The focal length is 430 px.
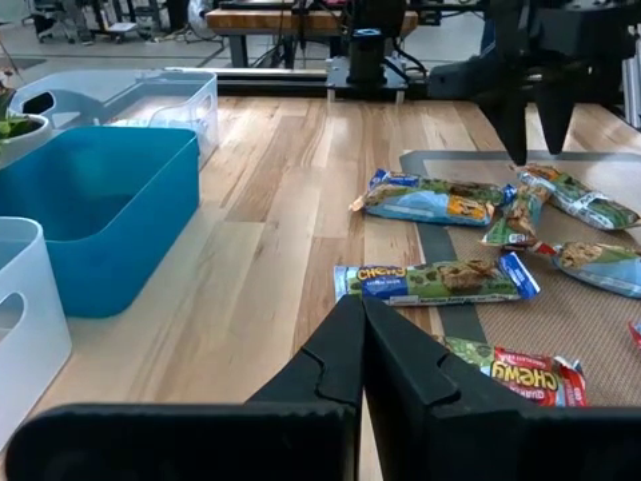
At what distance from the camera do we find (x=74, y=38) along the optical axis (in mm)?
3774

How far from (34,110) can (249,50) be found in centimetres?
146.3

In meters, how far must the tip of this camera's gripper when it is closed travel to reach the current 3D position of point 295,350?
0.173

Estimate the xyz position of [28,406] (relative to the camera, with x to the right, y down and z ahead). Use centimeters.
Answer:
(-16.0, 9.1, 23.6)

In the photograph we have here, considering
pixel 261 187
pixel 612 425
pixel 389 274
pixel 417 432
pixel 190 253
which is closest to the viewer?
pixel 612 425

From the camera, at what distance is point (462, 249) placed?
13.97 inches

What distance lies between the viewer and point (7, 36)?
3.730 meters

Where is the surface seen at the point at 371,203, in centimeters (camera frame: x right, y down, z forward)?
(4.7, -3.3, 39.3)

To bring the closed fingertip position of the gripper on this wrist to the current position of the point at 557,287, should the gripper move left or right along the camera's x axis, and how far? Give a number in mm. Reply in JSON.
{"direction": "right", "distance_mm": 163}

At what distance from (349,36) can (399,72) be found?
104 millimetres

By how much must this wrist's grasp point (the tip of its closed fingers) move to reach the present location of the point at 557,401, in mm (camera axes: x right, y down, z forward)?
(111, 64, 111)

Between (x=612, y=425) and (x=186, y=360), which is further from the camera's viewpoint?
(x=186, y=360)

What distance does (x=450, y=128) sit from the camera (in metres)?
0.594

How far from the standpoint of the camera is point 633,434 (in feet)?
0.111

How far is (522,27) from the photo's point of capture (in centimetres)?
36.4

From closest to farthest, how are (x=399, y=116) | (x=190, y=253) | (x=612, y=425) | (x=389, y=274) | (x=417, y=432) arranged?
(x=612, y=425), (x=417, y=432), (x=389, y=274), (x=190, y=253), (x=399, y=116)

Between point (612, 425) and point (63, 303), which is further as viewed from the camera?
point (63, 303)

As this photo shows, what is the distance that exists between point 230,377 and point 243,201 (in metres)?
0.214

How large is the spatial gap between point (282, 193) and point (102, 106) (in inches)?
13.52

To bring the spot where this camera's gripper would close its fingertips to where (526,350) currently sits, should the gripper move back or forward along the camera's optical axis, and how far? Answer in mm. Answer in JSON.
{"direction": "forward", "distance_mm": 157}

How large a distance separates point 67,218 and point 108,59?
3.510 metres

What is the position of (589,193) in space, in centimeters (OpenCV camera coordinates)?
(24.7, -4.4, 39.1)

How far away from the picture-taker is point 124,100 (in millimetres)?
646

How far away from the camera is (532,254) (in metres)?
0.348

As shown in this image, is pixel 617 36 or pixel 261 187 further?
pixel 261 187

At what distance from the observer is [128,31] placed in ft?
12.607

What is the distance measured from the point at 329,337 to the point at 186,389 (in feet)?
0.659
